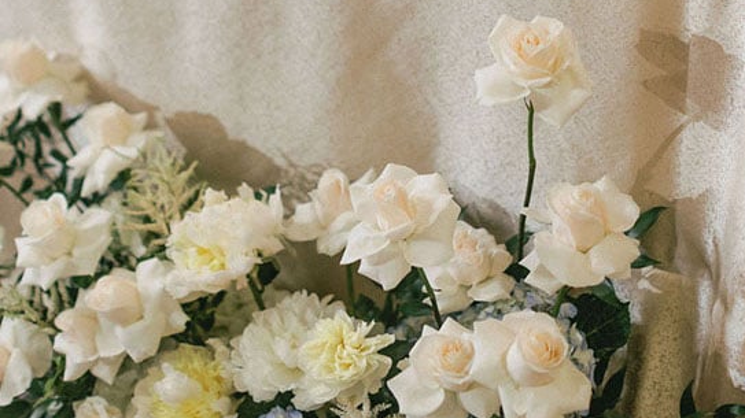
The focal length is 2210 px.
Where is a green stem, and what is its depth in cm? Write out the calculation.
Location: (530, 177)
Opposite edges: (520, 261), (530, 99)
Span in pixels = sqrt((530 - 520)^2 + (261 - 99)^2) = 162 px
Physical span: about 15.3 cm
Distance from the camera = focal length * physical span / span in pixels = 2210 * 15.3 / 162 = 208.7 cm
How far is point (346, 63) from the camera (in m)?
2.221
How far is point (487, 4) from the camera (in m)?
2.147
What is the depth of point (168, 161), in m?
2.257
